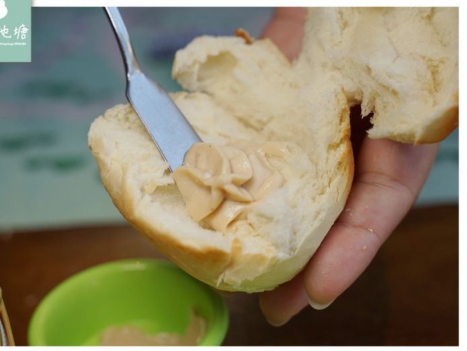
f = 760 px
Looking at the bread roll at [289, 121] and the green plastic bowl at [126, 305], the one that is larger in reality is the bread roll.
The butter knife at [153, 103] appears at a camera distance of 12in.
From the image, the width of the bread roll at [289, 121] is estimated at 3in.
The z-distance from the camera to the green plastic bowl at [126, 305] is 14in.
